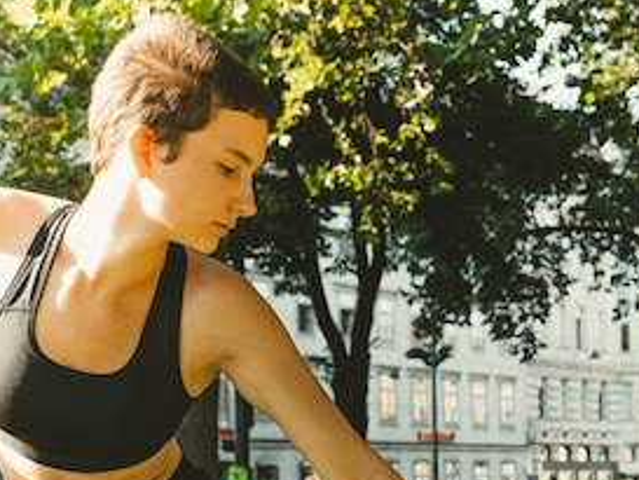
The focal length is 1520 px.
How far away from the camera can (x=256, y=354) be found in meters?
3.58

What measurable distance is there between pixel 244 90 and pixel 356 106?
1386 cm

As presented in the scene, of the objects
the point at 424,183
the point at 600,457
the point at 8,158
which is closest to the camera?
the point at 424,183

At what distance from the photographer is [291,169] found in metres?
20.9

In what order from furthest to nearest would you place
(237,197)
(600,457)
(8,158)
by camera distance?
(600,457) → (8,158) → (237,197)

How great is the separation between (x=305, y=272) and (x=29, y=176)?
4887 millimetres

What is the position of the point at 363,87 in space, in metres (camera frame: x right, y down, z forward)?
(0.44, -1.50, 15.09)

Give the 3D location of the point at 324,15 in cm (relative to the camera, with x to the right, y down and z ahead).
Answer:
(4, -199, 1365)

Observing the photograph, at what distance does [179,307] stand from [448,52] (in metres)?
9.24

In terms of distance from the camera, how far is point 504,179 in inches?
864

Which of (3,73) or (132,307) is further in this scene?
(3,73)

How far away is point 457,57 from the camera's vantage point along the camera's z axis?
12.5 meters

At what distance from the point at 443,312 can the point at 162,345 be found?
76.2 ft

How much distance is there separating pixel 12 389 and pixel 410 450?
6124 centimetres

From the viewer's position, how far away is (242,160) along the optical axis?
132 inches

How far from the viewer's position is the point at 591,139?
80.3 feet

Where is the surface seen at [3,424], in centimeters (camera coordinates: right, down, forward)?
(-74, 44, 357)

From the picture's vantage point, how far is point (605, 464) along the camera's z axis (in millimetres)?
76160

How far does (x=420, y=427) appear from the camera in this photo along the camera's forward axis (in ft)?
213

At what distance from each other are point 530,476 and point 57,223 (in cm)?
6955

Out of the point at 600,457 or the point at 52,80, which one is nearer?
the point at 52,80

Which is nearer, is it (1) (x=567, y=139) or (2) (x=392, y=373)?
(1) (x=567, y=139)

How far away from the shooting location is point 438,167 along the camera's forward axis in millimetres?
16644
